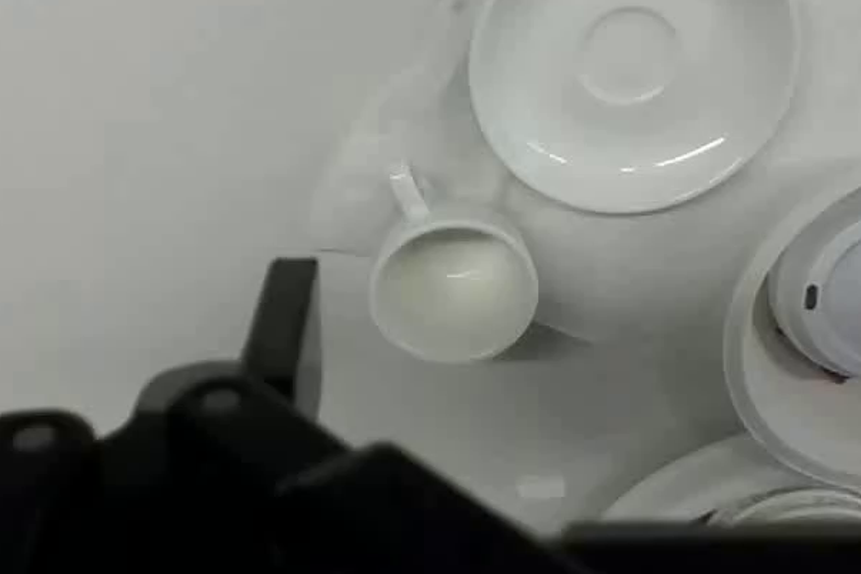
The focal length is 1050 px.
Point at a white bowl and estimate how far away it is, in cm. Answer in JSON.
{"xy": [633, 42], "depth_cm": 39.1}
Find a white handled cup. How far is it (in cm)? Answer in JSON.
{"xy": [454, 284], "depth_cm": 42.5}
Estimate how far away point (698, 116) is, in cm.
39.9
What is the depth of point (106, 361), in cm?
45.7
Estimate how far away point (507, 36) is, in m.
0.39
